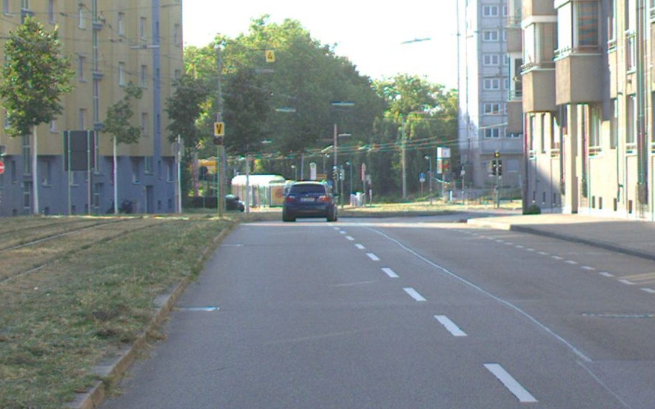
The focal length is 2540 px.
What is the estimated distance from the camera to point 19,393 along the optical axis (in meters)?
16.0

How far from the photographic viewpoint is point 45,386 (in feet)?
54.6

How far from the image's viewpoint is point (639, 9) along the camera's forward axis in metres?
64.1

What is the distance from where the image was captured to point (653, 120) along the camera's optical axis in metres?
63.0

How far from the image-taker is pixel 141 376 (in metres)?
18.7

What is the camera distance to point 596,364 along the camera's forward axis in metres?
19.8

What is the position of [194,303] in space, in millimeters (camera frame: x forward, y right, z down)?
(27947, -1453, 1073)

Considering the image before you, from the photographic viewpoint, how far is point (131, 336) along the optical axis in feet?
68.8

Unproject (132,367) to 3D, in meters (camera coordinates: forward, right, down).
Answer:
(18.31, -1.40, 1.16)

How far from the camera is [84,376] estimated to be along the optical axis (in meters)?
17.6

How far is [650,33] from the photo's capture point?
2467 inches
